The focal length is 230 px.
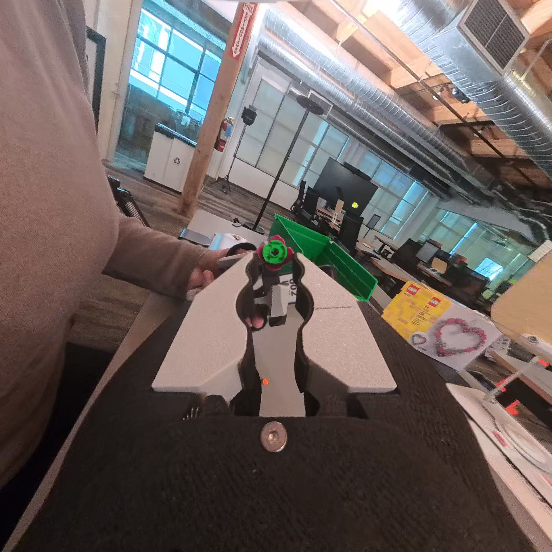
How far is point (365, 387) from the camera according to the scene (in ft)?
0.21

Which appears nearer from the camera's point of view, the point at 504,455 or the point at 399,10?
the point at 504,455

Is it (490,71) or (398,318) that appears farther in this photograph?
(490,71)

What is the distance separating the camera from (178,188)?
3.66 meters

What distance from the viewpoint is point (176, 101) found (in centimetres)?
426.3

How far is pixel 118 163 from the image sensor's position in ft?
11.80

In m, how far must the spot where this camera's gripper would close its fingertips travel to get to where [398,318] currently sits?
0.50

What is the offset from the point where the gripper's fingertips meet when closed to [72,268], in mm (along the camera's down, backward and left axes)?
(8, -16, 149)

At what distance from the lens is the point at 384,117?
488.1cm

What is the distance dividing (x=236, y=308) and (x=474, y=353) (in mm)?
687

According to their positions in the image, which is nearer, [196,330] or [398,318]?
[196,330]

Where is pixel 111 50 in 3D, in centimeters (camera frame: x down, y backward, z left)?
(-266.7, -273.5, 194.0)

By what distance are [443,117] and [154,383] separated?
623.3cm

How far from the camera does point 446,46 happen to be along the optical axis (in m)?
2.08

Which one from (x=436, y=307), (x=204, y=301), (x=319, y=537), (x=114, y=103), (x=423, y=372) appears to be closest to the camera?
(x=319, y=537)

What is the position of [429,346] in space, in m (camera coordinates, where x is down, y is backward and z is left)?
(0.169, -0.556, -0.369)

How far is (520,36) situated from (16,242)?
3528mm

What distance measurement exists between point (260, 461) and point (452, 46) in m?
3.26

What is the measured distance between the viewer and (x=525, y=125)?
100.93 inches

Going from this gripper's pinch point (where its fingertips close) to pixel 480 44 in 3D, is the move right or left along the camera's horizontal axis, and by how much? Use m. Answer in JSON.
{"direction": "right", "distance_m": 1.721}

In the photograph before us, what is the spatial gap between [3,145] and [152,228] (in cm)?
246.3

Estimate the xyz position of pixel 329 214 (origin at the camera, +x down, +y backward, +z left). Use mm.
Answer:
(-1213, -4534, -1050)

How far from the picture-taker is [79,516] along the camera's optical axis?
0.132 feet

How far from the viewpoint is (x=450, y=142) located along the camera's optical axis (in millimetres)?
4748

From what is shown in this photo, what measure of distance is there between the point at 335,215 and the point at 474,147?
3.76 m

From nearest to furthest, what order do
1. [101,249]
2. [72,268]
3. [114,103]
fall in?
1. [72,268]
2. [101,249]
3. [114,103]

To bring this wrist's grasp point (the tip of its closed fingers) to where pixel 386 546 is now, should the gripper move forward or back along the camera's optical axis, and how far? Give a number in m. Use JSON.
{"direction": "back", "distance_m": 0.116}
